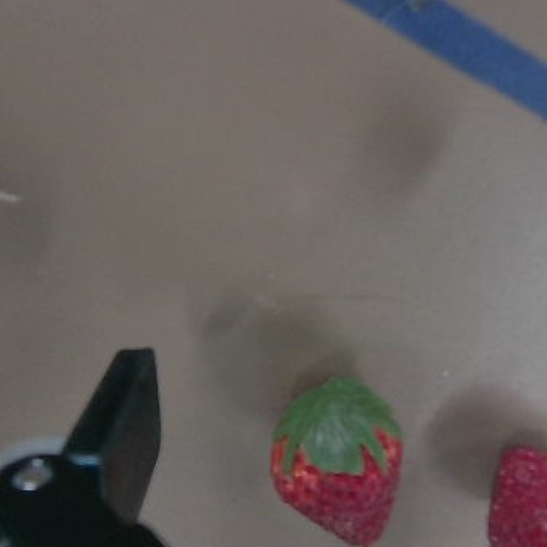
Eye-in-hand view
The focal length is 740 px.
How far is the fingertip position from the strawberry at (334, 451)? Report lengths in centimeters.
1.9

